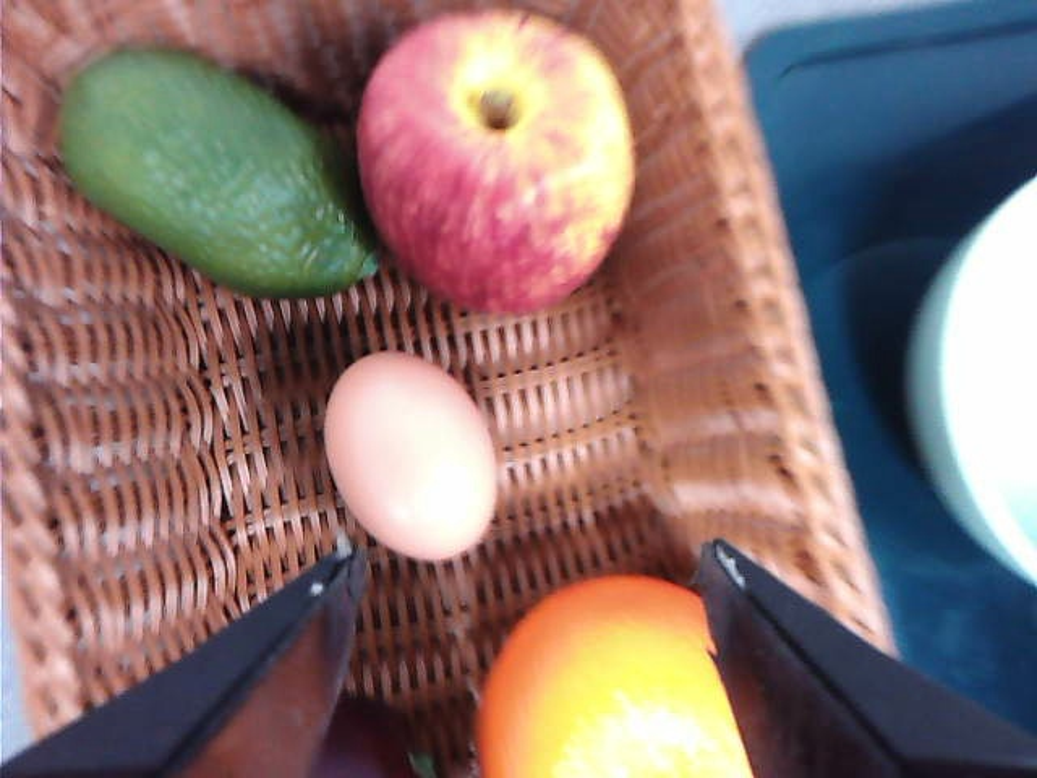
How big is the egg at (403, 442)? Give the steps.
Physical span ≈ 5.7 cm
Edge pixels: (358, 362), (464, 548)
Span in the image = √((464 - 358)² + (548 - 362)²) = 214 px
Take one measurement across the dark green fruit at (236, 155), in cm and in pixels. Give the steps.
Physical span ≈ 4.6 cm
Edge pixels: (173, 252), (273, 99)
Span in the image = √((273 - 173)² + (252 - 99)²) = 183 px
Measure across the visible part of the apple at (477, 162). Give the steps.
Physical span ≈ 6.5 cm
Edge pixels: (362, 170), (632, 153)
Span in the image = √((632 - 362)² + (170 - 153)²) = 271 px
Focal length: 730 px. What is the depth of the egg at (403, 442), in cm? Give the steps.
Distance from the camera = focal length · physical span / span in the image = 730 · 5.7 / 214 = 19.4 cm
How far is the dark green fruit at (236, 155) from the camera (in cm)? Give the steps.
Distance from the camera = focal length · physical span / span in the image = 730 · 4.6 / 183 = 18.3 cm
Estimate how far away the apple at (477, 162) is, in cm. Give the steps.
Distance from the camera = focal length · physical span / span in the image = 730 · 6.5 / 271 = 17.5 cm
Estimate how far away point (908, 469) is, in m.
0.251
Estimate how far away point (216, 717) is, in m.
0.078
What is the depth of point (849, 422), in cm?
25.0
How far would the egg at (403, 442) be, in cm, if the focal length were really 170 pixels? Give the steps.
Distance from the camera = focal length · physical span / span in the image = 170 · 5.7 / 214 = 4.5 cm
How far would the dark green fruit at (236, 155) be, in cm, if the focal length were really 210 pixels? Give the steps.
Distance from the camera = focal length · physical span / span in the image = 210 · 4.6 / 183 = 5.3 cm
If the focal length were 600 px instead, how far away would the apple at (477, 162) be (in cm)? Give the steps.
Distance from the camera = focal length · physical span / span in the image = 600 · 6.5 / 271 = 14.4 cm
